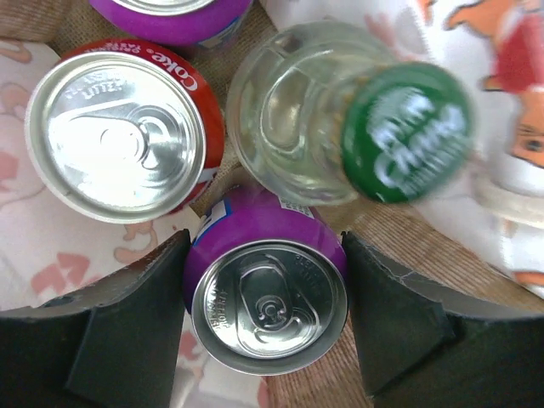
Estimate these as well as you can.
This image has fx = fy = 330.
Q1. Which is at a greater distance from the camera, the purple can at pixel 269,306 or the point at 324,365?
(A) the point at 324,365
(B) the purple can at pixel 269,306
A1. (A) the point at 324,365

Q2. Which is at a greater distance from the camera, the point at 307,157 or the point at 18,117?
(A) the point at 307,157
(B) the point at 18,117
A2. (B) the point at 18,117

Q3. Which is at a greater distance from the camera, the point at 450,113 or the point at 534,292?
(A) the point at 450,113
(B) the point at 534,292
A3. (B) the point at 534,292

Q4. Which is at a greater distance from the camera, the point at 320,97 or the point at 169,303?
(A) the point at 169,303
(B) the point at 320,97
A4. (A) the point at 169,303

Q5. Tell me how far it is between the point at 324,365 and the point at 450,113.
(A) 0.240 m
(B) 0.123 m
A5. (B) 0.123 m

